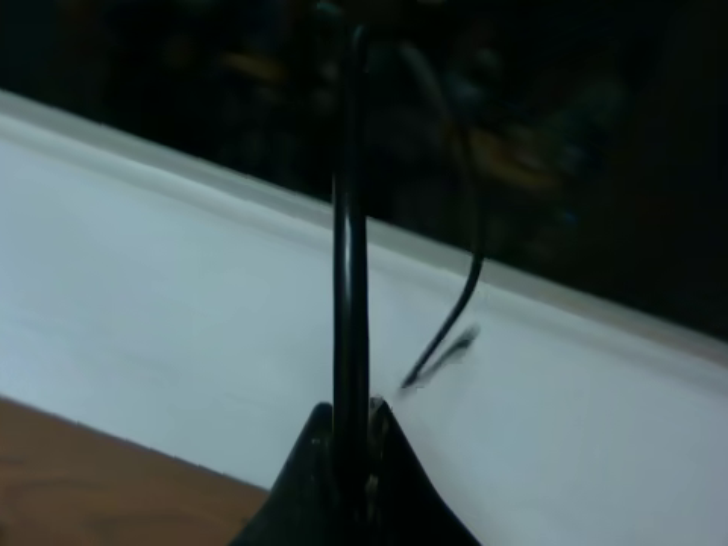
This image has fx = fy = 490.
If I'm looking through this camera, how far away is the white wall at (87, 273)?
50.2 centimetres
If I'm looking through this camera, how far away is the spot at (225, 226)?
45.8 centimetres
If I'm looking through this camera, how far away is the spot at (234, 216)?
45.3 centimetres
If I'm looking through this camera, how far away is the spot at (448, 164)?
48.4 centimetres
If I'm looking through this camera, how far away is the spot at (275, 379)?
53.6 centimetres
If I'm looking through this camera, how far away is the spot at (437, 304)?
47.3 centimetres
